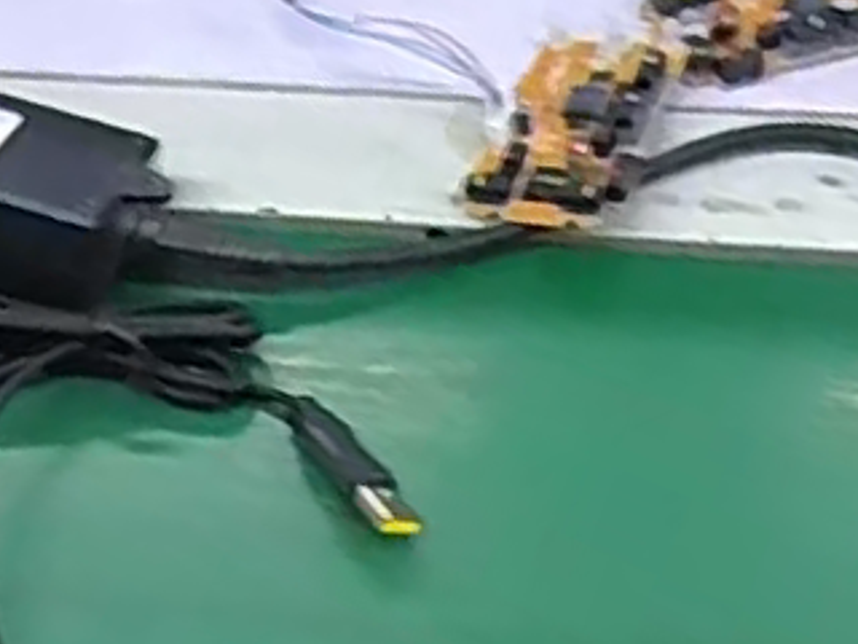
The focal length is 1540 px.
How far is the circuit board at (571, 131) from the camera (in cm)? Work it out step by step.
Endpoints: (604, 40), (526, 228)
Physical size ≈ 5.7 cm
Size in pixels = √((604 - 526)² + (228 - 40)²) = 204 px
Depth = focal length × physical size / size in pixels = 1540 × 5.7 / 204 = 43.0 cm
